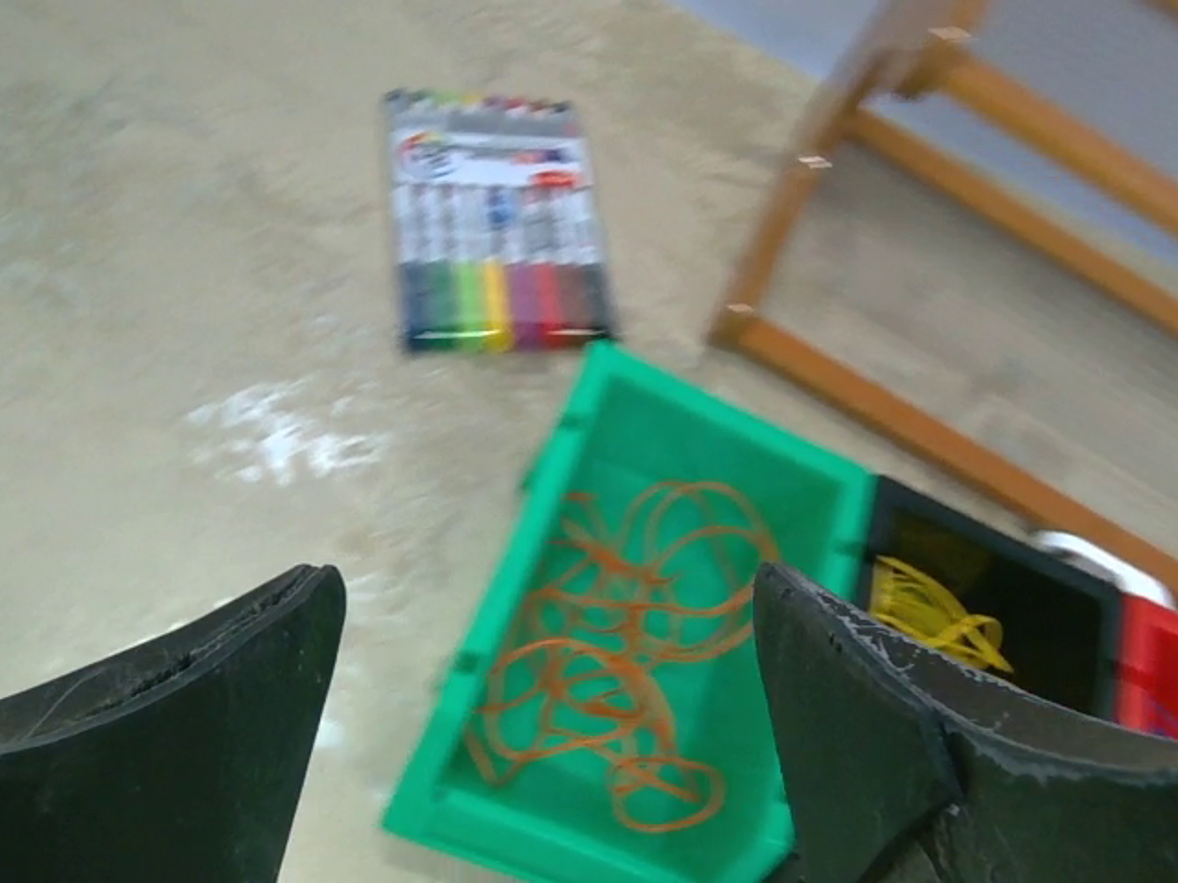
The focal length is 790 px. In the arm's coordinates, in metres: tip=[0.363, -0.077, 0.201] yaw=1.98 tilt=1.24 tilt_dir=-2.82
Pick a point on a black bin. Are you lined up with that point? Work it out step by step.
Black bin: at (1053, 606)
Where the gripper would land, going straight down: (466, 658)
Error right in the picture ≈ 0.245 m
Error up in the picture ≈ 0.033 m
Picture right, in the arm's axes = (cos(yaw), sin(yaw)) = (cos(1.98), sin(1.98)) = (-0.398, 0.917)
Picture up, in the arm's axes = (-sin(yaw), cos(yaw)) = (-0.917, -0.398)
Move = error right × picture right + error up × picture up = 0.245 × (-0.398, 0.917) + 0.033 × (-0.917, -0.398) = (-0.128, 0.212) m
Target = tip + move = (0.363, -0.077) + (-0.128, 0.212) = (0.235, 0.135) m
Distance to move = √((-0.128)² + 0.212²) = 0.248 m
Lined up (within 0.02 m)? 0.248 ≥ 0.02, so no
